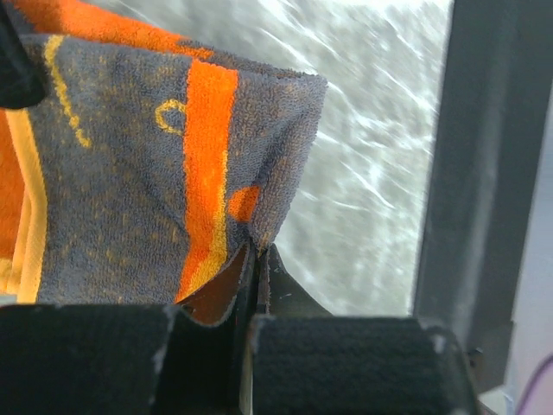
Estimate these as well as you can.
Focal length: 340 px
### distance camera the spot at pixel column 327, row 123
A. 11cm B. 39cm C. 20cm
C

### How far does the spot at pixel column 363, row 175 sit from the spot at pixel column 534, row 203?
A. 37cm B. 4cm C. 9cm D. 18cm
D

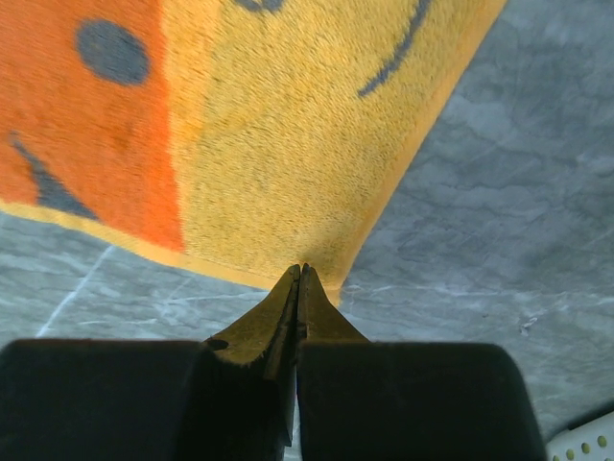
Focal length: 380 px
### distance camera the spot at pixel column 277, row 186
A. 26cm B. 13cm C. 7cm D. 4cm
B

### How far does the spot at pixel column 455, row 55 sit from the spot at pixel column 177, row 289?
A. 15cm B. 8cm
A

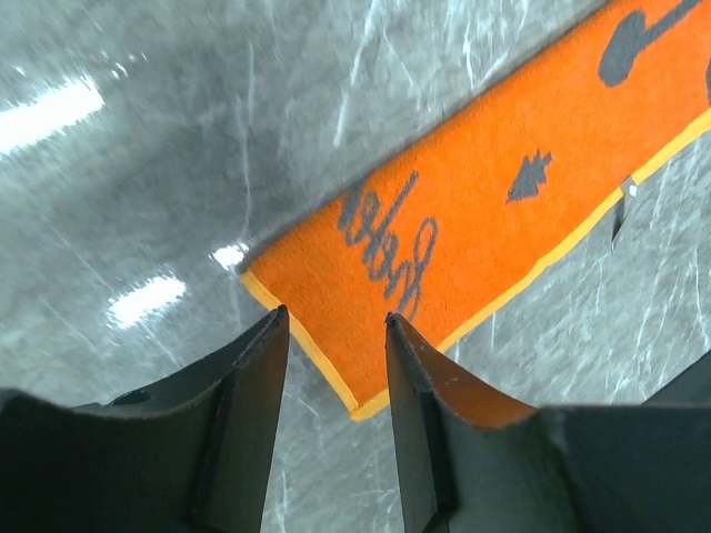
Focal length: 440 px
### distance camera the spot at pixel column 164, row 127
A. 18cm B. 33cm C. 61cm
A

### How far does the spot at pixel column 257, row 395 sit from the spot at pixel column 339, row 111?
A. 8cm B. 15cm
B

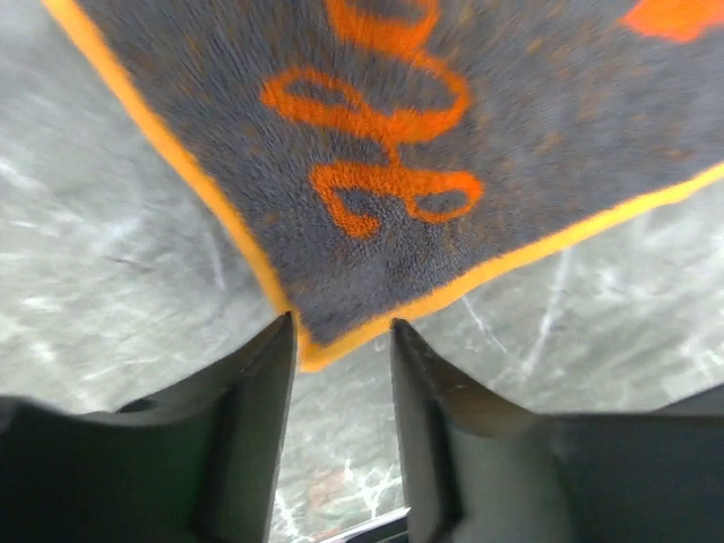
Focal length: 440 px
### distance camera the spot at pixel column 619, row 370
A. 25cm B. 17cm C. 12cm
A

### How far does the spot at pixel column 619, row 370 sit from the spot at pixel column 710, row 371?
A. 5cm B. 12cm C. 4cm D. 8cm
D

